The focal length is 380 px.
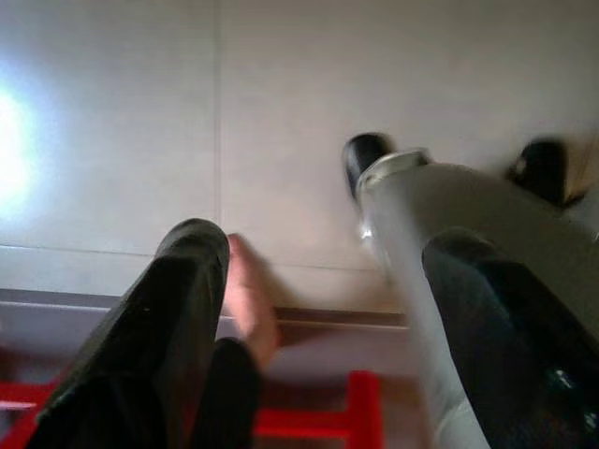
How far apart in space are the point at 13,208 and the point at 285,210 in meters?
0.457

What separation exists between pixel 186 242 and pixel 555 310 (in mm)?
74

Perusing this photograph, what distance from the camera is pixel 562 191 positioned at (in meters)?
0.567

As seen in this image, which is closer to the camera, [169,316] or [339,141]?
[169,316]

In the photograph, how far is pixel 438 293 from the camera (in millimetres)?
96

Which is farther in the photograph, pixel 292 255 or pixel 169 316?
pixel 292 255

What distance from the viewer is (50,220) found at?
63.2cm

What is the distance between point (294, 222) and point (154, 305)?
0.558 meters

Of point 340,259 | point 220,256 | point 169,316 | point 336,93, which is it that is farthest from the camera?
point 340,259

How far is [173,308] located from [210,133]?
54.1cm

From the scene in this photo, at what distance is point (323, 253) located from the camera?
0.648 m

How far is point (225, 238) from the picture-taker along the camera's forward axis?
4.01 inches

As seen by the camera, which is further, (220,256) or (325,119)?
(325,119)

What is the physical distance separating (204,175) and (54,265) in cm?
33.1

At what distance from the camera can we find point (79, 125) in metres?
0.576

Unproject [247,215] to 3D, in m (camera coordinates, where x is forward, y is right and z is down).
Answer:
(0.607, -0.089, -0.014)

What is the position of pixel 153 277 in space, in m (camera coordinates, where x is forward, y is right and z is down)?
(0.069, -0.027, 0.010)

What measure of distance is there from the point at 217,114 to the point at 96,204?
0.844 ft

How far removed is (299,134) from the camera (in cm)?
56.5

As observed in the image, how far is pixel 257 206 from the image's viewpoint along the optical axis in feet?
1.981

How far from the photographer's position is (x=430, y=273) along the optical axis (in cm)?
10.2

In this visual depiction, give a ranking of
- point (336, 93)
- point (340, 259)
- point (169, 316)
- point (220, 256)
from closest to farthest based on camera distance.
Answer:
point (169, 316) → point (220, 256) → point (336, 93) → point (340, 259)

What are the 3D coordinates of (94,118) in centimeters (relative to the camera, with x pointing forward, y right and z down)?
(57.1, -31.8, -16.3)
